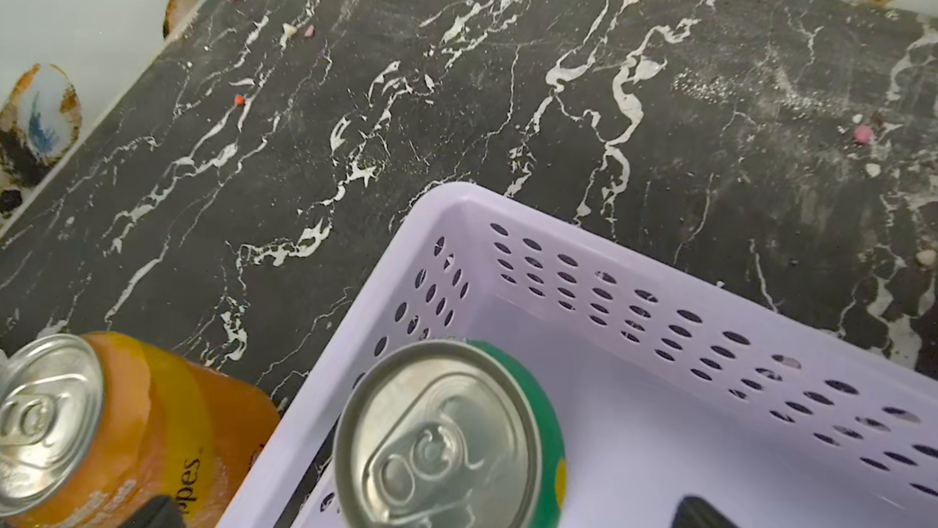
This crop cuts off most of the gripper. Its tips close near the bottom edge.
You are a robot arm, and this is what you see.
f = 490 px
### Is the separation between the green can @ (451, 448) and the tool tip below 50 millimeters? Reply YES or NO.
YES

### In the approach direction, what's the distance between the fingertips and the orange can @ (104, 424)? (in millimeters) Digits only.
52

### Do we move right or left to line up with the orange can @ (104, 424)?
left

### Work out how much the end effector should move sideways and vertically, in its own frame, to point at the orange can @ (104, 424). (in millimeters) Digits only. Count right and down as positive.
-104, 31

